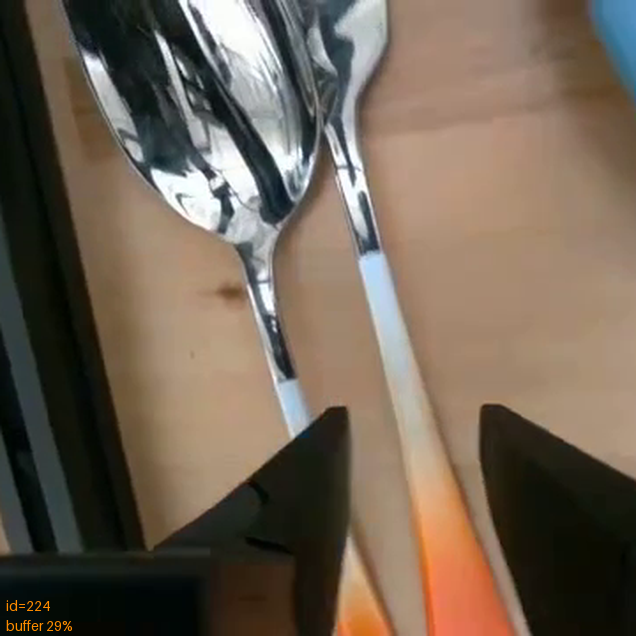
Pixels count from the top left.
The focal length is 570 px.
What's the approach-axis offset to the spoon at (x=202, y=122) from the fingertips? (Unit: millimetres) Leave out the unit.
34

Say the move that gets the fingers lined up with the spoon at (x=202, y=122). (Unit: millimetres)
left: 44 / up: 54

